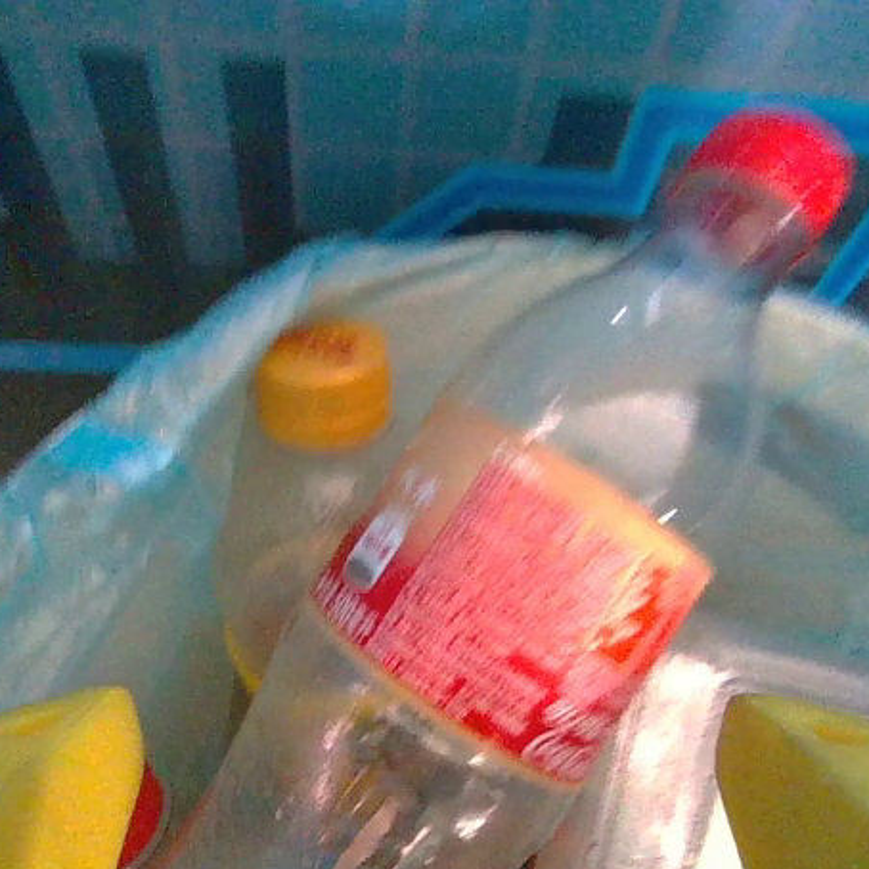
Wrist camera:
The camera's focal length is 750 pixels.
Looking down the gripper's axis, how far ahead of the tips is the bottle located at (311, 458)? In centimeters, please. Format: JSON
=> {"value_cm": 8.4}
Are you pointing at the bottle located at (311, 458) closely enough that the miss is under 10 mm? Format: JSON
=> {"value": false}
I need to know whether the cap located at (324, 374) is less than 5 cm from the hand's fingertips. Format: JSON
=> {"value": false}
